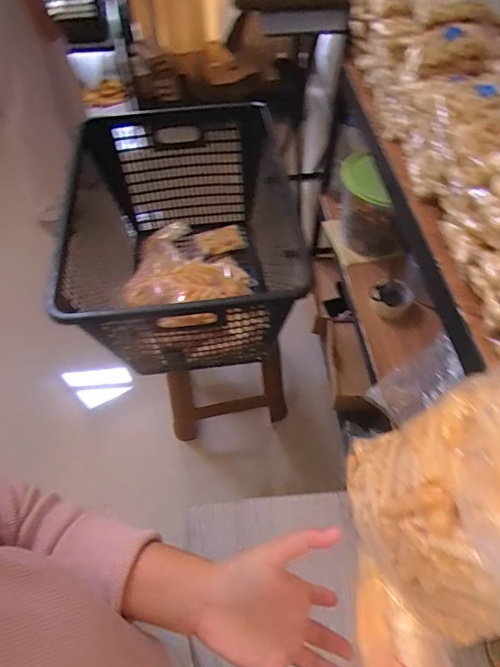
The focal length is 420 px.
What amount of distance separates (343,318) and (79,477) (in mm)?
1010

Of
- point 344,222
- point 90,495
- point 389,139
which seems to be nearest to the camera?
point 389,139

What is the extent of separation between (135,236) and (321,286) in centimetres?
63.7

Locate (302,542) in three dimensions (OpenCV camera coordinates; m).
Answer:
(0.038, 0.150, 0.303)

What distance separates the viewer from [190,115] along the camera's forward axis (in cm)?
103.6

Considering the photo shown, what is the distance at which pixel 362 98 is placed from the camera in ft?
3.03

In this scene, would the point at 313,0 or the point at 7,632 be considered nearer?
the point at 7,632

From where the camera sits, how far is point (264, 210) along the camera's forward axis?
1.21m

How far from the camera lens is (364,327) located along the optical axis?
3.346 feet

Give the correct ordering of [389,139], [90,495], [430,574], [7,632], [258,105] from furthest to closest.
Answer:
1. [90,495]
2. [258,105]
3. [389,139]
4. [430,574]
5. [7,632]

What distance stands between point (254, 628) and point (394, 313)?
814 millimetres

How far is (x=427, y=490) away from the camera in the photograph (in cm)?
33.2

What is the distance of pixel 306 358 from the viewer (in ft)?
5.01

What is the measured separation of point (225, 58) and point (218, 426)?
6.622 ft

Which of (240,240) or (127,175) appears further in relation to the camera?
(240,240)

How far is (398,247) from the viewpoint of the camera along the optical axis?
108.3 cm

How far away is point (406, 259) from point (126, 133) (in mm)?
773

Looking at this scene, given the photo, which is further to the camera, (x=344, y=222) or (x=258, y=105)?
(x=344, y=222)

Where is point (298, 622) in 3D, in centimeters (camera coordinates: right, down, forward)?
(3.6, 21.6, 31.5)

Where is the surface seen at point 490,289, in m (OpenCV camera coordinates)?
(0.287, -0.052, 0.505)

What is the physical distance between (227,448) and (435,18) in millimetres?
1199

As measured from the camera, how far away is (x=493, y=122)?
1.723ft

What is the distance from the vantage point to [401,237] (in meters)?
1.06
